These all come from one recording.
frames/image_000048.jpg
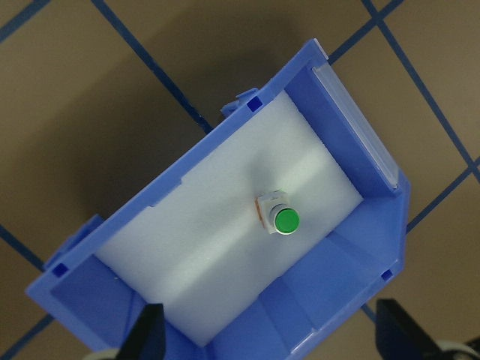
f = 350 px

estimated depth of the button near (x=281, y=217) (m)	0.360
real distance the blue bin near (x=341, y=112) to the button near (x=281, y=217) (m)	0.121
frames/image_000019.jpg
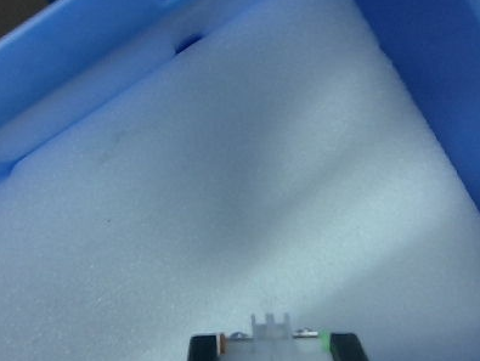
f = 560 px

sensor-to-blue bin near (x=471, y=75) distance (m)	0.188
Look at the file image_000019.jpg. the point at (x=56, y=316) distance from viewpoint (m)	0.229
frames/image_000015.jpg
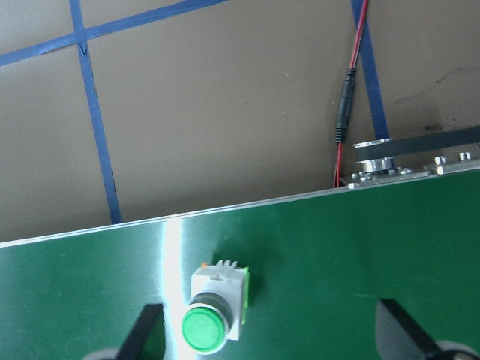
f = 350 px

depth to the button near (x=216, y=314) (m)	0.204
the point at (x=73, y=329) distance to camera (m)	0.260
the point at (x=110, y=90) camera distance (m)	0.317
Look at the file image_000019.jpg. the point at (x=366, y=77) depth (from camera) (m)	0.228
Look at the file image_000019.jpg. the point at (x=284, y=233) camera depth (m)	0.234
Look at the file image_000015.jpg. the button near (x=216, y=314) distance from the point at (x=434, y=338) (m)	0.138
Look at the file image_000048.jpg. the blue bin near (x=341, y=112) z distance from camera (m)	0.338
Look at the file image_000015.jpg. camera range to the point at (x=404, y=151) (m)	0.233
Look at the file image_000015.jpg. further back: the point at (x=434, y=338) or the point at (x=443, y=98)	point at (x=443, y=98)
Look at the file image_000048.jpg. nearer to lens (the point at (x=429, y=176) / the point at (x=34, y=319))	point at (x=34, y=319)
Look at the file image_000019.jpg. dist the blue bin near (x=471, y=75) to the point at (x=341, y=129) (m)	0.057
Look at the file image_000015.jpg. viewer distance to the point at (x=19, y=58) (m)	0.329
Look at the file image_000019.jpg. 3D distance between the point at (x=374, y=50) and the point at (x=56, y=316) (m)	0.168
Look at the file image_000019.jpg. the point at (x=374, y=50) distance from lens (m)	0.226
